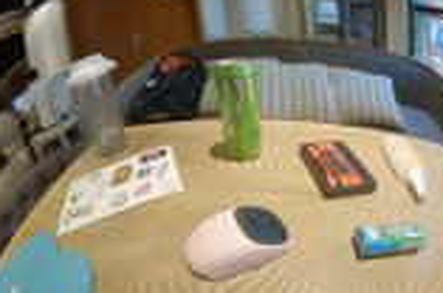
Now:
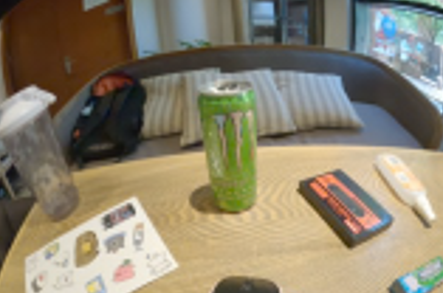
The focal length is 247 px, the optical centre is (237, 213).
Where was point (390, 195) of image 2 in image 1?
[387, 170]
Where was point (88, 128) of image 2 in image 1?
[150, 98]
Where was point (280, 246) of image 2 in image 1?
[266, 187]
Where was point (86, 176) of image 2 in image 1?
[136, 130]
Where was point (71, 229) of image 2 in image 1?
[114, 163]
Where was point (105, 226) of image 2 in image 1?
[141, 162]
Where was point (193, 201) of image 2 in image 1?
[211, 150]
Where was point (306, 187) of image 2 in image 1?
[304, 149]
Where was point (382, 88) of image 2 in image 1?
[431, 95]
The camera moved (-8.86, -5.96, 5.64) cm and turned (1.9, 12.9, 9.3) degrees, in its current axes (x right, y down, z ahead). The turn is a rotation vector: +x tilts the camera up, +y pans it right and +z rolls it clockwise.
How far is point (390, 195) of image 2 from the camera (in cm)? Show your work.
Match in image 1: (387, 170)
Lens distortion: too large to triangulate
Depth by eye ≈ 31.8 cm
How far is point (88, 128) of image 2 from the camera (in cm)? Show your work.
Match in image 1: (150, 98)
Lens distortion: too large to triangulate
Depth by eye ≈ 90.6 cm
